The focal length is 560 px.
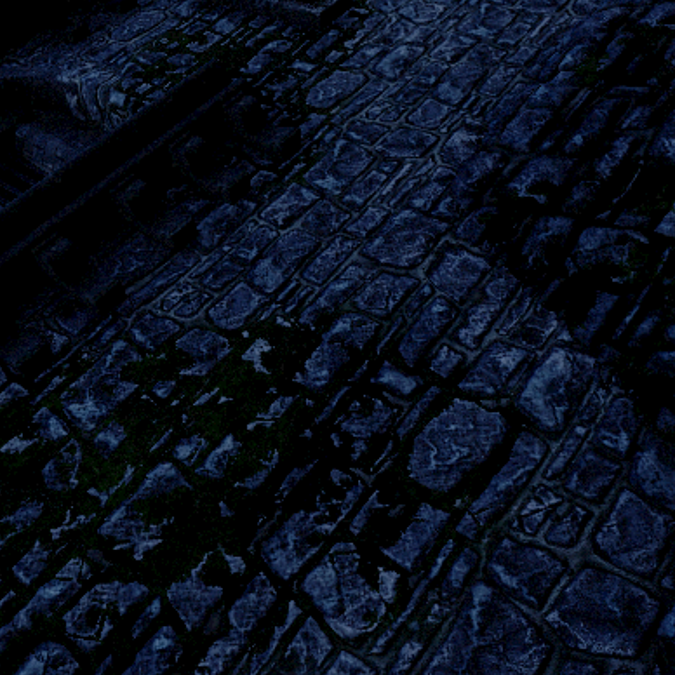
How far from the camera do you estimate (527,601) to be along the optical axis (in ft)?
11.8

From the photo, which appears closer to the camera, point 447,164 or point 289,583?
point 289,583

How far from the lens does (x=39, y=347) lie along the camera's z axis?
4.47 meters

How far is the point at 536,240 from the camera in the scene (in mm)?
5523

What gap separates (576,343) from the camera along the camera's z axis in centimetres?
493

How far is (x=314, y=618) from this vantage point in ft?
11.3

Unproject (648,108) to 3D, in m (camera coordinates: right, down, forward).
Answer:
(2.86, -2.09, 6.15)

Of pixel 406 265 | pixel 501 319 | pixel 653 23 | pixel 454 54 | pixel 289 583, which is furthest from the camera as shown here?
pixel 454 54

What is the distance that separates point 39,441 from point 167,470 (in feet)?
3.79

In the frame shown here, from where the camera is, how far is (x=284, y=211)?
597cm

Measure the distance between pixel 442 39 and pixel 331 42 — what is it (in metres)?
1.43

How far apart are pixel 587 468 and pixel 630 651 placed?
3.98 feet

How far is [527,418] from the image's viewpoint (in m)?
4.46

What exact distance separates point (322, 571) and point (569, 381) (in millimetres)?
2469

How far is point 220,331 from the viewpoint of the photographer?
4.95 meters

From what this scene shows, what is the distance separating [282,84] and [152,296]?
147 inches

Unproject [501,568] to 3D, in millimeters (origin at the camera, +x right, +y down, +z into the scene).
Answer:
(1065, 1544, 3716)

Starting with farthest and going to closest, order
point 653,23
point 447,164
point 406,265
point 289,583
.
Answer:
point 653,23 → point 447,164 → point 406,265 → point 289,583

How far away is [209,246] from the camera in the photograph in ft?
18.5

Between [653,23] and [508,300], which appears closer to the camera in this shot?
[508,300]

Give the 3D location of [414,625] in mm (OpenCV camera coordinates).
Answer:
(484, 1846, 3450)

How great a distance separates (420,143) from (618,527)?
4.46 metres

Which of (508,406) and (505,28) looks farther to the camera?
(505,28)
